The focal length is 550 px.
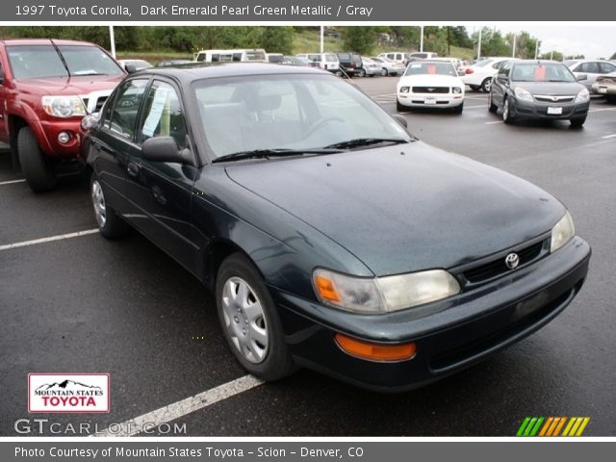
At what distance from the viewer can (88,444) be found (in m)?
2.51

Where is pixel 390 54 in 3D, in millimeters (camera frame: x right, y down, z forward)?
(8316, -17848, 56000)

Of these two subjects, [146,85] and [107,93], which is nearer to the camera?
[146,85]

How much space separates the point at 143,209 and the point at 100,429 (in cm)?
173

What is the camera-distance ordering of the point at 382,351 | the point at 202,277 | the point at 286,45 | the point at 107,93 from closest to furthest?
the point at 382,351
the point at 202,277
the point at 107,93
the point at 286,45

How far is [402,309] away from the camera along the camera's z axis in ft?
7.56

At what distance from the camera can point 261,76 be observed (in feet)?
12.4

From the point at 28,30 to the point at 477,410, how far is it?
51933 millimetres

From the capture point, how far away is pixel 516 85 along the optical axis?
492 inches

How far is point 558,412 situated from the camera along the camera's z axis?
8.64 feet

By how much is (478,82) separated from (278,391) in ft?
75.7

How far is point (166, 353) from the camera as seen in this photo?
322 centimetres

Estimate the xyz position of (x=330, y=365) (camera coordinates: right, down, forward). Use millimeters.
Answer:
(98, 579, 2391)

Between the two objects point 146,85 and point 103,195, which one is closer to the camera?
point 146,85

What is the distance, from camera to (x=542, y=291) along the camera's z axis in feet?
8.59

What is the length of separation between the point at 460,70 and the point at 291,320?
2761cm

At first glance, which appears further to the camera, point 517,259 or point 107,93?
point 107,93

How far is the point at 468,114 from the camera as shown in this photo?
15.3m

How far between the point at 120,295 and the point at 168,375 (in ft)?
3.92

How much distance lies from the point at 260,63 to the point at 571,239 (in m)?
2.50

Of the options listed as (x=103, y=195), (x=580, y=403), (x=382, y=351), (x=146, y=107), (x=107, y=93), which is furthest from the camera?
(x=107, y=93)

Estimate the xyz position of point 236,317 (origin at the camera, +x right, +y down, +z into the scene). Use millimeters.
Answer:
(-381, 457, 2941)

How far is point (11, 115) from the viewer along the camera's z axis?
275 inches
